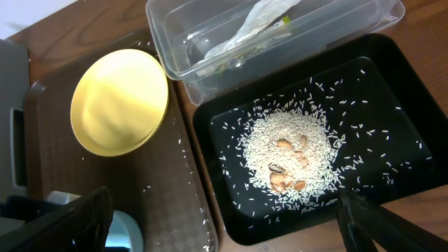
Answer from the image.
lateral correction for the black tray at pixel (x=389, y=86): right
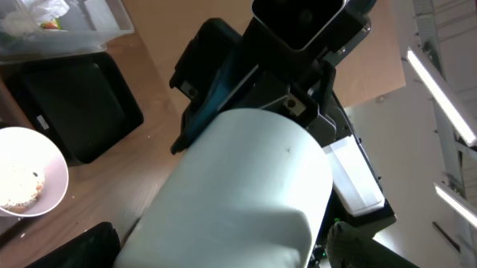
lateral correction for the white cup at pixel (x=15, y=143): left
